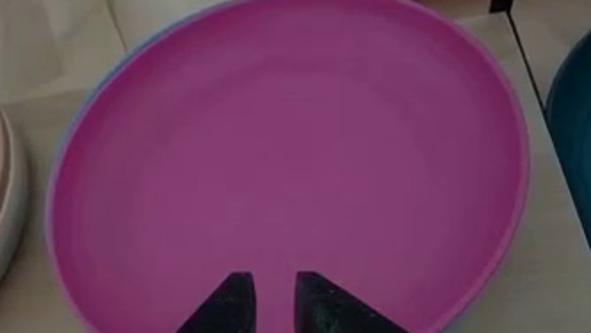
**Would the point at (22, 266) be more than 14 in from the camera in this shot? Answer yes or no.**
No.

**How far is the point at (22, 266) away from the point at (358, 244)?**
Approximately 159 mm.

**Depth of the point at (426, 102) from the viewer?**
The camera is 255 mm from the point at (426, 102).

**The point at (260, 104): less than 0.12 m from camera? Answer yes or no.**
No.

